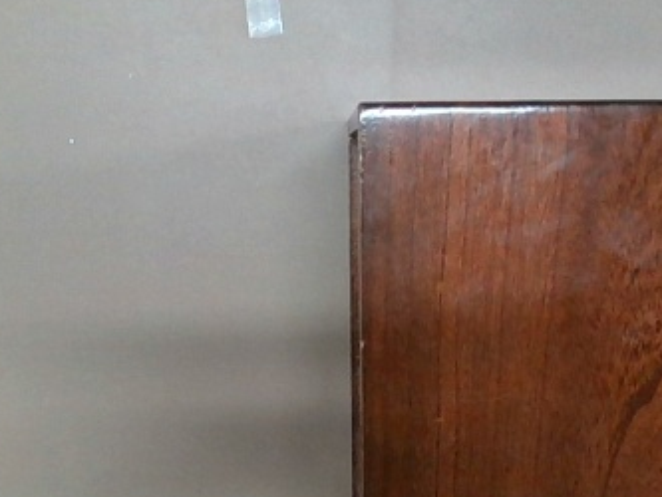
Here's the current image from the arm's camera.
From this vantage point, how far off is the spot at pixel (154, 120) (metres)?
0.556 m, roughly.
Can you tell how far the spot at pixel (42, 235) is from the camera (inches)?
Somewhere near 22.3 in.
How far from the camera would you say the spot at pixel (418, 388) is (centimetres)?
Approximately 36.8 cm.
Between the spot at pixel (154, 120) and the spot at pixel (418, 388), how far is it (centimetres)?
About 29.9 cm, straight-line.
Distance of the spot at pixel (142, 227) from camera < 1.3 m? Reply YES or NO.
YES
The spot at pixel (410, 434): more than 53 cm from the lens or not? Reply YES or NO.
NO
